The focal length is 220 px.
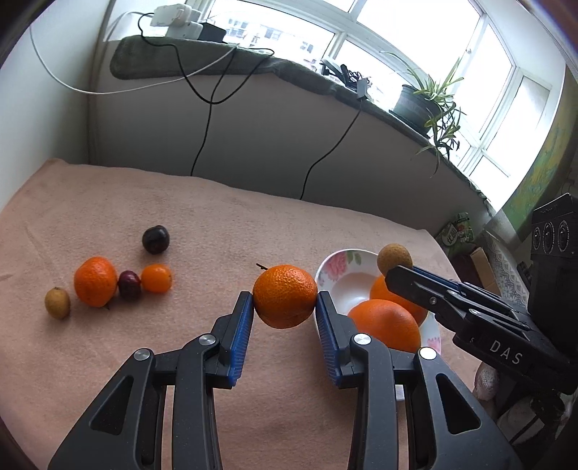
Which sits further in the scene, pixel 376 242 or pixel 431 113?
pixel 431 113

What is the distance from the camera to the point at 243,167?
1.390 feet

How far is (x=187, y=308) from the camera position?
0.167 metres

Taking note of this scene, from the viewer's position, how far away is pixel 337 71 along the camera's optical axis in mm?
539

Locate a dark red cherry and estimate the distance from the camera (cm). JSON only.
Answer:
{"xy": [129, 284], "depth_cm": 14.3}

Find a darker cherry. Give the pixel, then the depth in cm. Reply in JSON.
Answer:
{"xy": [155, 239], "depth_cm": 17.9}

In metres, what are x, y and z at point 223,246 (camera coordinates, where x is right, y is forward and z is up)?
(-0.065, 0.228, -0.006)

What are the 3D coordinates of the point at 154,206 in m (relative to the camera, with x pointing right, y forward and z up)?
(-0.151, 0.224, 0.040)

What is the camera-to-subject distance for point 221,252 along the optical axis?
0.222m

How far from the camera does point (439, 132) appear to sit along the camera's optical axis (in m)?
0.365

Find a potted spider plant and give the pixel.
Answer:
(426, 97)

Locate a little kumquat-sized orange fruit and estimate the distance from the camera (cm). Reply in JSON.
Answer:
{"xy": [155, 278], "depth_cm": 15.7}

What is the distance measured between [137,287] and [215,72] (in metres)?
0.350

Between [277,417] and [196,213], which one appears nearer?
[277,417]

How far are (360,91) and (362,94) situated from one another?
0.016 metres

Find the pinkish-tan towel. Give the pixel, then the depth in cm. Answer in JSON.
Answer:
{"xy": [252, 224], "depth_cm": 26.7}

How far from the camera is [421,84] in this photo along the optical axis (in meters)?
0.414

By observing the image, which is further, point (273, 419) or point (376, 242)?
point (376, 242)

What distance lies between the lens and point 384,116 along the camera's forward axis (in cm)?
39.9

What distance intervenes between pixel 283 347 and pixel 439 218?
82.6 cm

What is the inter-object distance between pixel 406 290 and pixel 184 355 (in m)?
0.134

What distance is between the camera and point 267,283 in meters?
0.115

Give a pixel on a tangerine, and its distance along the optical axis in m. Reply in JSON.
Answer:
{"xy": [95, 281], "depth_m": 0.118}
